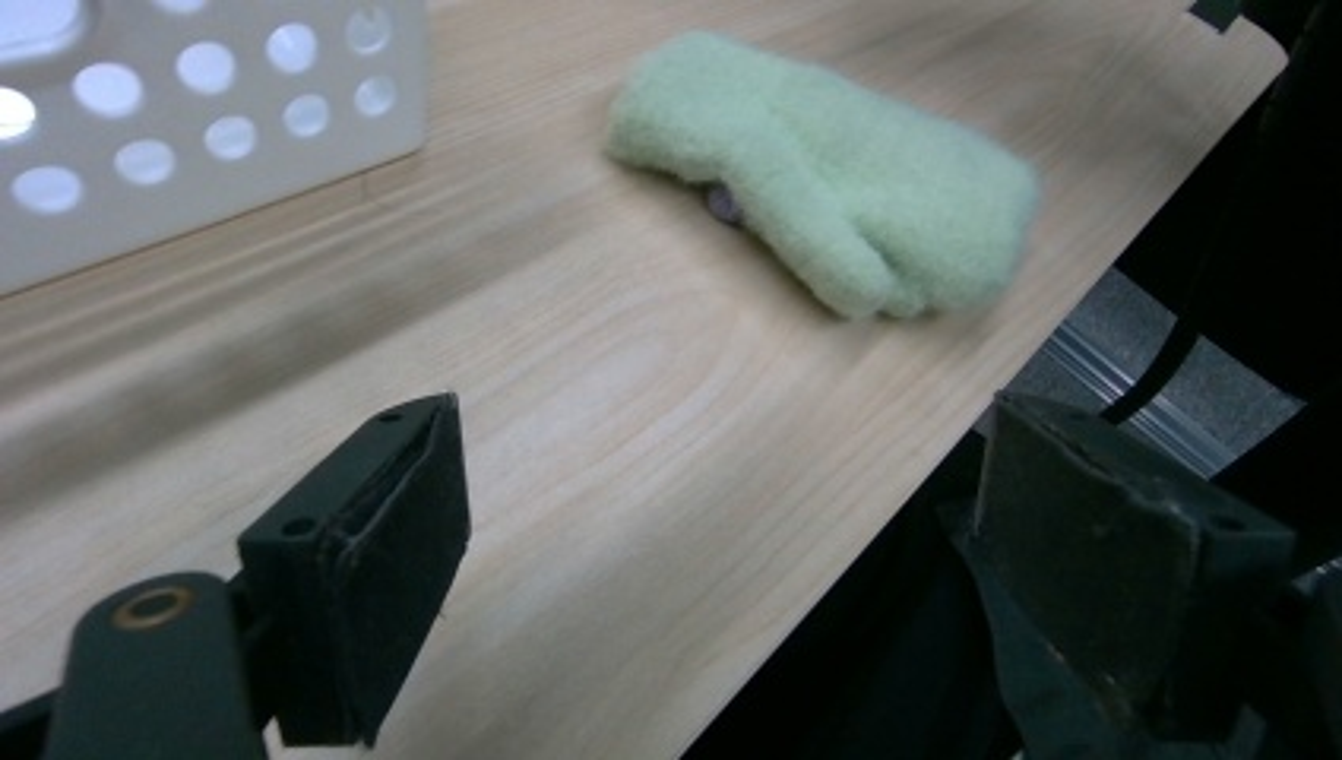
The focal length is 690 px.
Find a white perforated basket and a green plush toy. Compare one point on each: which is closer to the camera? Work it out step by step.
White perforated basket: pixel (194, 106), depth ≈ 12.2 cm
Green plush toy: pixel (881, 197), depth ≈ 17.2 cm
Comparison: 12.2 < 17.2
Closer to the camera: white perforated basket
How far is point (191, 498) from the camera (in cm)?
11.6
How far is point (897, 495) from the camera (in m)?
0.152
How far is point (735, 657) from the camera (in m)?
0.125
